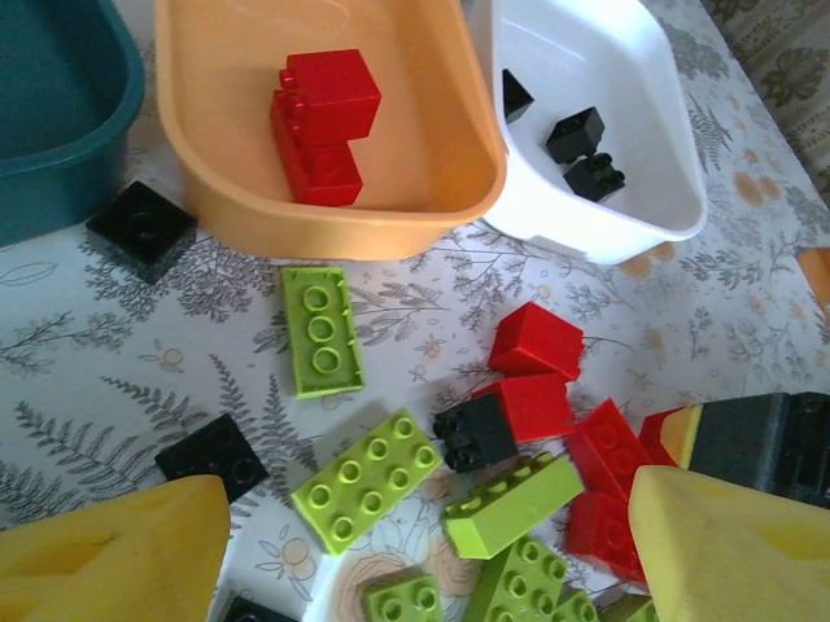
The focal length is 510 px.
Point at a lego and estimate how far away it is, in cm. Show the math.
Pixel: (350, 495)
Edge pixels: (312, 526), (426, 436)
Size in pixels = √((426 - 312)² + (526 - 436)²) = 145 px
Actual size ≈ 6.3 cm
Depth = focal length × actual size / size in pixels = 510 × 6.3 / 145 = 22.2 cm
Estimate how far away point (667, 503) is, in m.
0.080
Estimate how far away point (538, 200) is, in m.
0.283
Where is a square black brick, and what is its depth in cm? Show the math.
Pixel: (217, 450)
Edge pixels: (190, 435), (233, 500)
Size in pixels = √((233 - 190)² + (500 - 435)²) = 78 px
Actual size ≈ 3.0 cm
Depth = focal length × actual size / size in pixels = 510 × 3.0 / 78 = 19.6 cm
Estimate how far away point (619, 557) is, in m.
0.251
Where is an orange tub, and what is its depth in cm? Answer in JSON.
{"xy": [431, 158], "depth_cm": 31.6}
